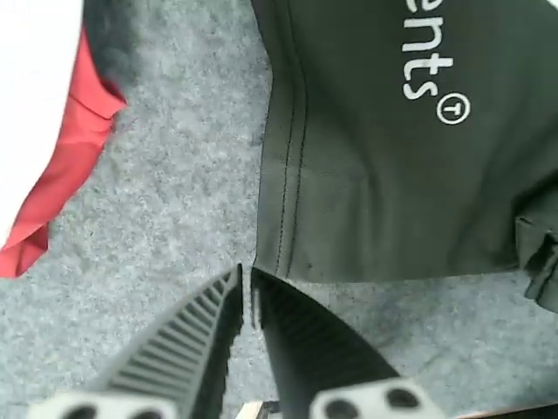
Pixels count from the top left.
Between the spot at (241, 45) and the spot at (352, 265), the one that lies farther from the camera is the spot at (352, 265).
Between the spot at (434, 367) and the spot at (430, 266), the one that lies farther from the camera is the spot at (434, 367).
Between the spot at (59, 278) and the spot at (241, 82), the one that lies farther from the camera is the spot at (59, 278).
